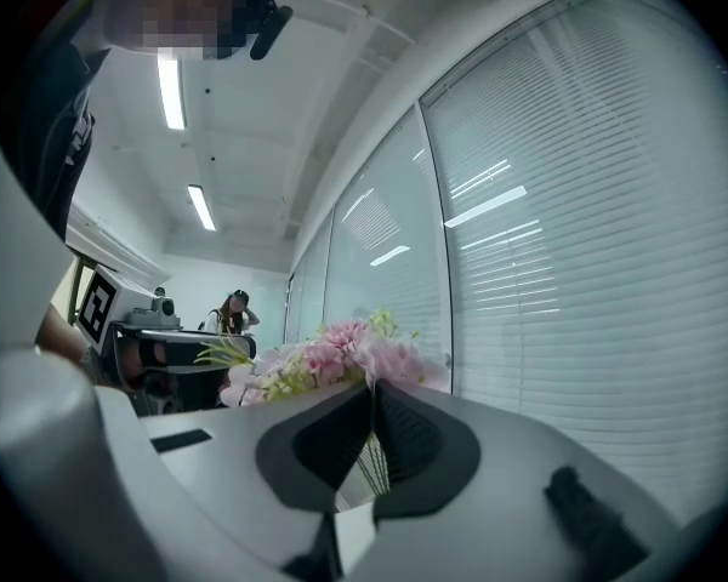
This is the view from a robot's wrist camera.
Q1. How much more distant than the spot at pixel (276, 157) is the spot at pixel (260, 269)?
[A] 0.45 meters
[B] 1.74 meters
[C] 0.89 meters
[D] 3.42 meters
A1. B

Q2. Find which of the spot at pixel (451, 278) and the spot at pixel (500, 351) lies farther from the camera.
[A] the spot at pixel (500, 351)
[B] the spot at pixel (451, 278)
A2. B

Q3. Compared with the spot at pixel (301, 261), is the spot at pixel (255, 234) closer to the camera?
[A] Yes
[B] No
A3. B

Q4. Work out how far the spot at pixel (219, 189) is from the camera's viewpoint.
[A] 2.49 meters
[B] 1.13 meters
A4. A

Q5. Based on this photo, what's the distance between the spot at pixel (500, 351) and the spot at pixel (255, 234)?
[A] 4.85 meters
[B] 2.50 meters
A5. A

